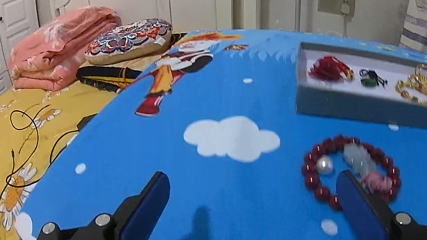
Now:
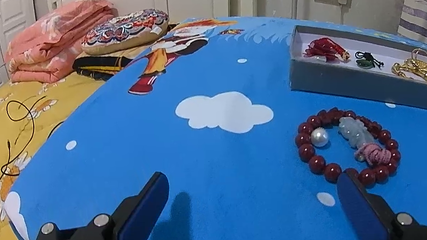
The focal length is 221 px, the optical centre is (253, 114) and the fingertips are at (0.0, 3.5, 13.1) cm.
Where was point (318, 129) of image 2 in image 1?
[323, 157]
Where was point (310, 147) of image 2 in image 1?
[316, 177]
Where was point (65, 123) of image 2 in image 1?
[72, 144]
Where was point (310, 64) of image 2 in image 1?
[316, 90]
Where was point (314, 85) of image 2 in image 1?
[319, 109]
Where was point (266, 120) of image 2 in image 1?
[273, 147]
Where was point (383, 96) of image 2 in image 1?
[386, 119]
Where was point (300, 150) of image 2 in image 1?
[305, 179]
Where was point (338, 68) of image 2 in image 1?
[343, 93]
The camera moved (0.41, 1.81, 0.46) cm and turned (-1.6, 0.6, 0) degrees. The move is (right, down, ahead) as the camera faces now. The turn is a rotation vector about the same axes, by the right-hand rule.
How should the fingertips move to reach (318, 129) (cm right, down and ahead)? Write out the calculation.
Same point in image 1: (323, 157)
Lens distortion: too large to triangulate
Estimated depth ≈ 15.5 cm
Right of the camera = (x - centre x) × depth / focal length = (318 - 253) × 15.5 / 221 = 4.6 cm
Down from the camera = (y - centre y) × depth / focal length = (129 - 114) × 15.5 / 221 = 1.1 cm
Offset = (right, down, depth) - fingertips = (4.6, 1.1, 15.5) - (0.0, 3.5, 13.1) = (4.6, -2.4, 2.4) cm
Would closing now pinch that exact spot? no
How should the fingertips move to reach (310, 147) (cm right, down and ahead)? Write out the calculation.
Same point in image 1: (316, 177)
Lens distortion: too large to triangulate
Estimated depth ≈ 14.3 cm
Right of the camera ≈ 3.9 cm
Down from the camera ≈ 2.2 cm
Offset = (right, down, depth) - fingertips = (3.9, 2.2, 14.3) - (0.0, 3.5, 13.1) = (3.9, -1.3, 1.2) cm
Would closing now pinch that exact spot? maybe
